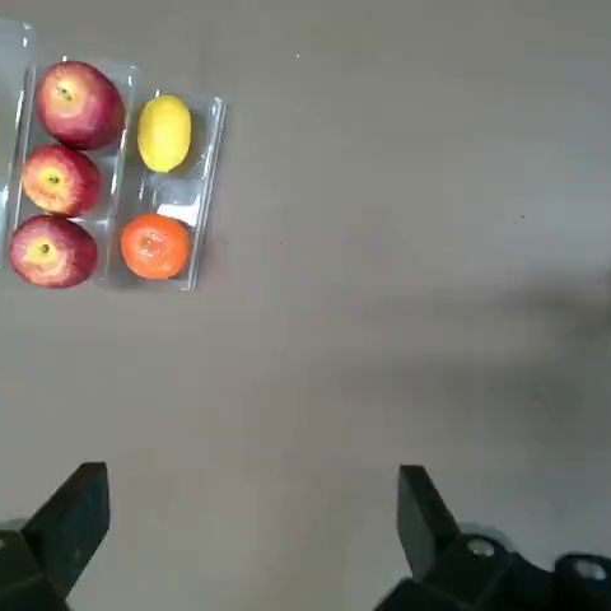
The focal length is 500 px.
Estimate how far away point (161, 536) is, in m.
0.68
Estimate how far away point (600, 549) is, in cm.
66.0
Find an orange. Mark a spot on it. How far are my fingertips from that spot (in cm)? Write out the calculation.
Where the fingertips would meet: at (256, 472), depth: about 15.6 cm
Orange: at (154, 238), depth: about 54.4 cm
Forward = object depth - fingertip depth = 54.4 - 15.6 = 38.8 cm
Right of the fingertips: about -13.2 cm
Down from the fingertips: about -13.2 cm
Total distance = sqrt(forward^2 + right^2 + down^2) = sqrt(38.8^2 + (-13.2)^2 + (-13.2)^2) = 43.1 cm
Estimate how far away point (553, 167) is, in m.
0.60
